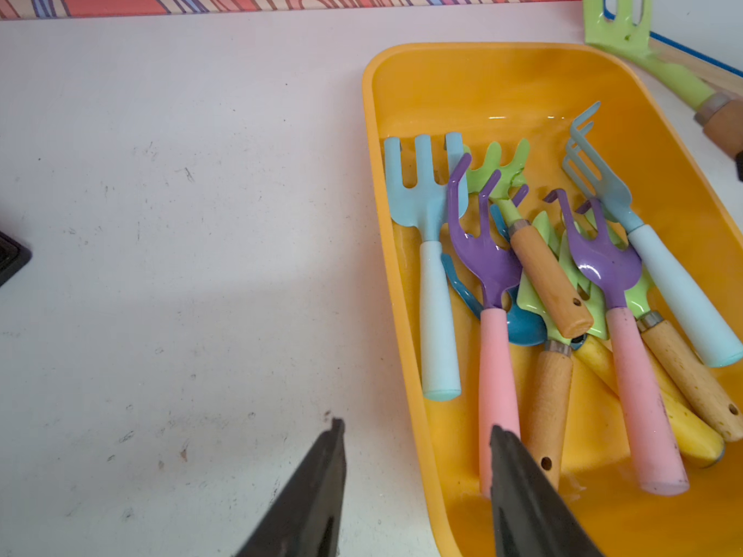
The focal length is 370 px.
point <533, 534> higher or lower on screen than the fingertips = lower
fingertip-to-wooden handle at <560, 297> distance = 6.9 inches
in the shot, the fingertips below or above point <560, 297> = below
